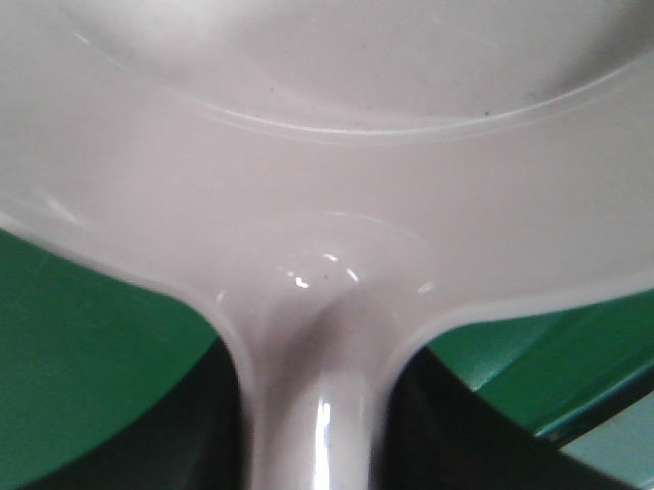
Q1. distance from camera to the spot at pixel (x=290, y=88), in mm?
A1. Around 117 millimetres.

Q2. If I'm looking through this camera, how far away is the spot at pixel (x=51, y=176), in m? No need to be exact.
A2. Around 0.11 metres.

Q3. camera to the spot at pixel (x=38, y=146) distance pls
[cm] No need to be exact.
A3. 11 centimetres.

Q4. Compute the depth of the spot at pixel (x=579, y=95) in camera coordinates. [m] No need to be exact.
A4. It's about 0.11 metres away.

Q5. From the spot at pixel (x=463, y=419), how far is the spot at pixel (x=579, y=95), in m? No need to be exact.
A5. My estimate is 0.08 metres.

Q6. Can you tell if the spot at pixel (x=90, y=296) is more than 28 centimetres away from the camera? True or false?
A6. false

